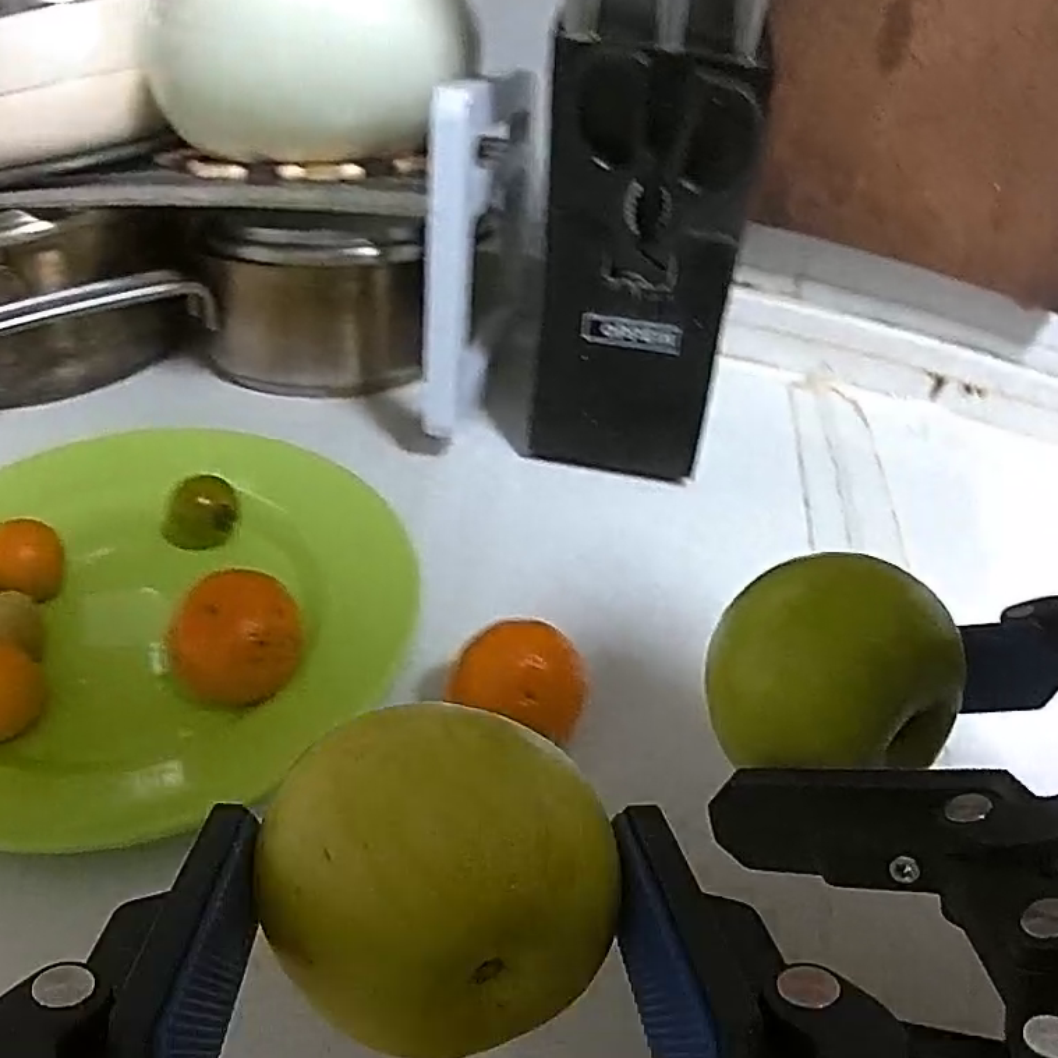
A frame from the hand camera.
The distance from the camera to the rack is 34 centimetres.
The breadth of the yellowish apple is about 5 centimetres.
Between the black knife block and the yellowish apple, the one closer to the camera is the yellowish apple.
The distance between the camera and the green plate comes out to 24 centimetres.
The camera sees the loose orange at a depth of 24 centimetres.
